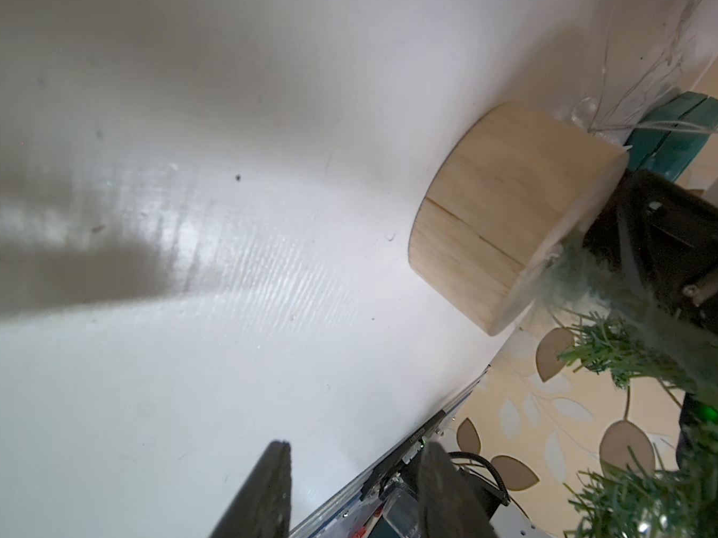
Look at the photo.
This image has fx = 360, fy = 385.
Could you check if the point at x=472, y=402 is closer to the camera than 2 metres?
yep
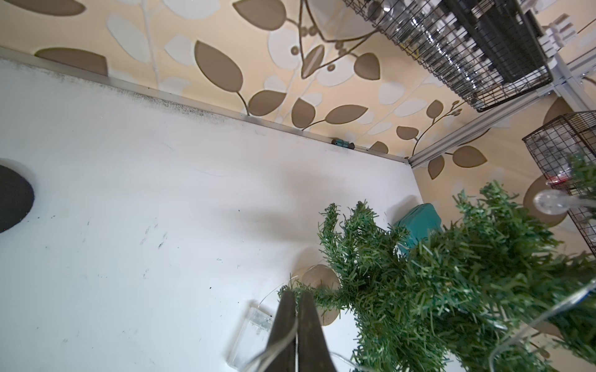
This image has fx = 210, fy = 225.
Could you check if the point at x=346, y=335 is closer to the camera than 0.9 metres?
yep
